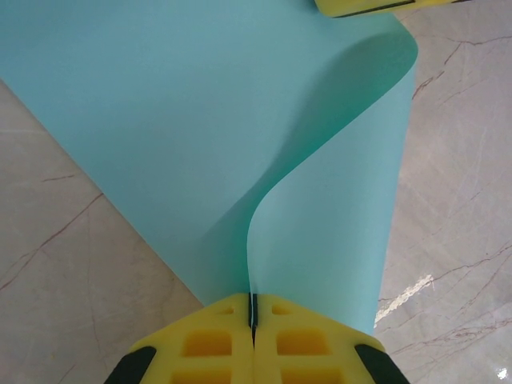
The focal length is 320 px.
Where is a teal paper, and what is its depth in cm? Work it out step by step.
Pixel: (238, 126)
Edge pixels: (36, 116), (396, 176)
Apparent span = √((396 - 36)² + (176 - 116)²) = 365 px
Physical span ≈ 10.4 cm
Depth = focal length × physical span / apparent span = 320 × 10.4 / 365 = 9.1 cm
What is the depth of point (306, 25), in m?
0.09
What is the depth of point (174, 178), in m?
0.08
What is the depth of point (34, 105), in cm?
7.1
